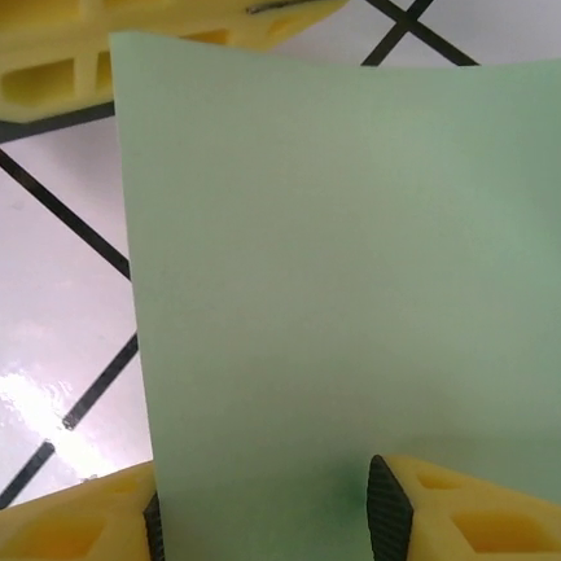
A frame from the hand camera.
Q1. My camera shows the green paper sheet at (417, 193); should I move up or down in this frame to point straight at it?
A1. Up

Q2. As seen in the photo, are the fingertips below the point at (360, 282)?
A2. Yes

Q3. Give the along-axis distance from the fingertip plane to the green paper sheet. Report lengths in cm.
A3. About 5.4cm

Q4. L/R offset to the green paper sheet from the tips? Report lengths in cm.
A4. Right by 3.4cm

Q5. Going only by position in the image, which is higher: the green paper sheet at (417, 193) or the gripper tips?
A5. The green paper sheet at (417, 193)

